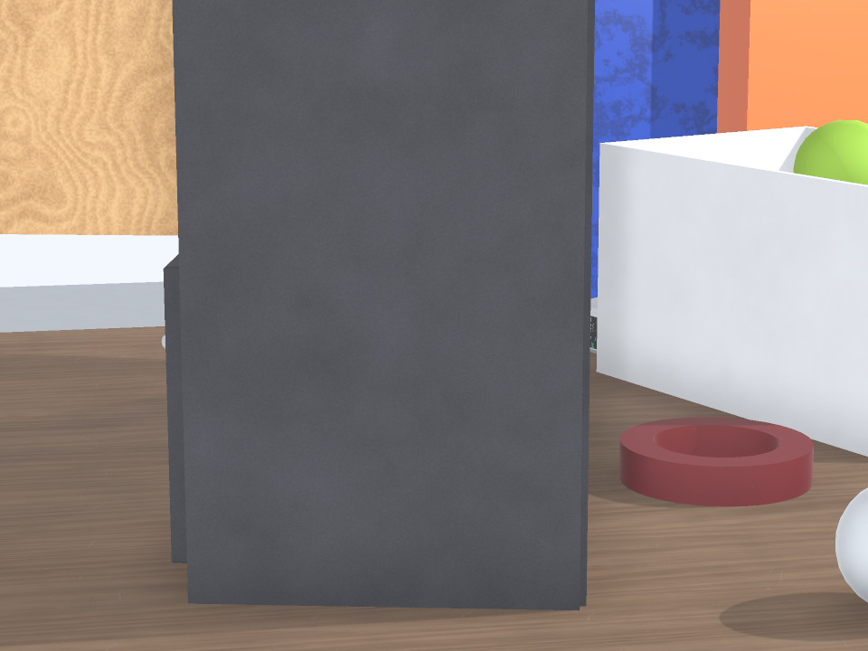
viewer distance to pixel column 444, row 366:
101.7 cm.
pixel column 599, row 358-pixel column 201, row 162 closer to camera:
Pixel column 201, row 162.
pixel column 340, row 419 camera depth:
102.6 cm.
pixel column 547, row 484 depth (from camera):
102.6 cm.
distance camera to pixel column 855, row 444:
132.7 cm.
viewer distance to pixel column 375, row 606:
104.4 cm.
